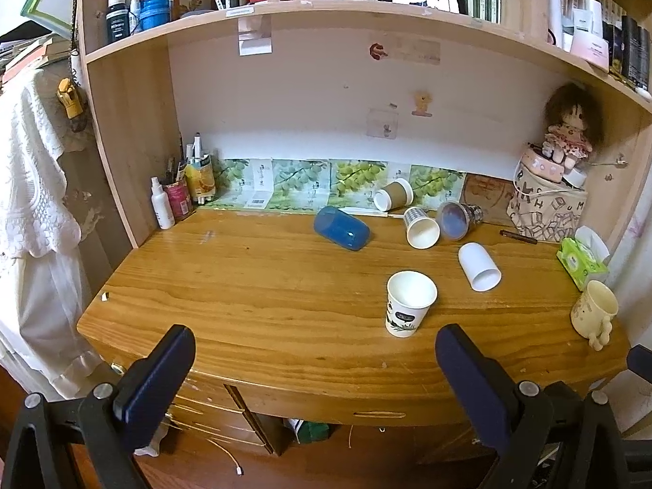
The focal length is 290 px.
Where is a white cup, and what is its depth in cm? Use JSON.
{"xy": [479, 266], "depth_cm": 46.9}
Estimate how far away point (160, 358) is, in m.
0.083
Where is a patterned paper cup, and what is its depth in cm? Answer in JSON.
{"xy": [421, 227], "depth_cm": 58.1}
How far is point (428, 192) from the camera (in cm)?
73.9
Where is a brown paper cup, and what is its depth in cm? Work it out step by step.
Location: (394, 194)
Endpoints: (374, 204), (412, 189)
Apparent size = sqrt((412 - 374)**2 + (204 - 189)**2) = 41 px
Physical size ~ 10.3 cm
Distance from the camera = focal length * physical size / apparent size = 290 * 10.3 / 41 = 72.9 cm
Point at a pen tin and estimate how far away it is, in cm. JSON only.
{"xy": [178, 197], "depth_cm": 67.9}
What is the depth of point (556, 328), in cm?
39.3
